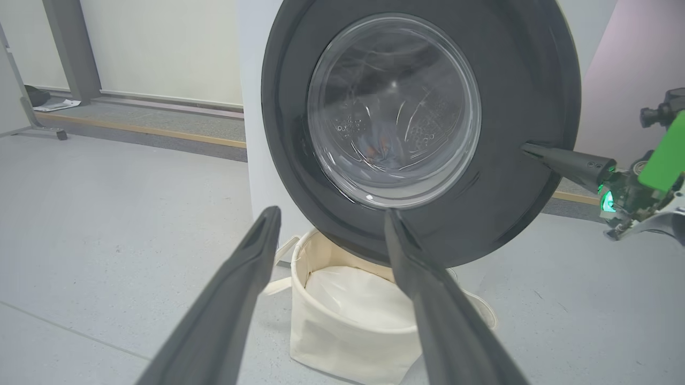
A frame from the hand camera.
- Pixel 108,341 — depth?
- 526 mm
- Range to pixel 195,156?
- 1369 mm
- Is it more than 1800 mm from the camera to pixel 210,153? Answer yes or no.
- No
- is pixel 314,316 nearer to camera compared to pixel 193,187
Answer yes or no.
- Yes
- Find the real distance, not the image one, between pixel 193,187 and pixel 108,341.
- 664 mm
